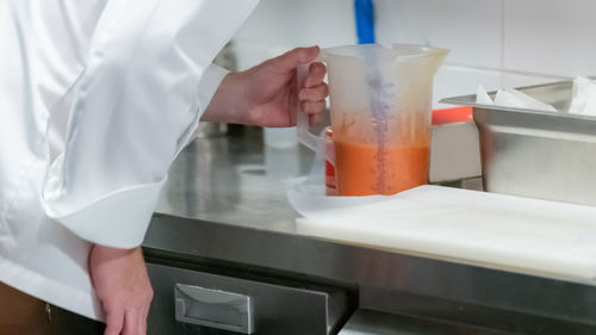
Measured from the camera, the drawer handle at pixel (213, 309) is 7 ft away.
Along the camera's viewing axis, the measuring jug handle at pixel (304, 122) is 8 ft out.
The camera is separated from the plastic measuring jug at pixel (378, 116) by 7 ft.
Judging true size, the larger of the drawer handle at pixel (213, 309) and the measuring jug handle at pixel (304, 122) is the measuring jug handle.
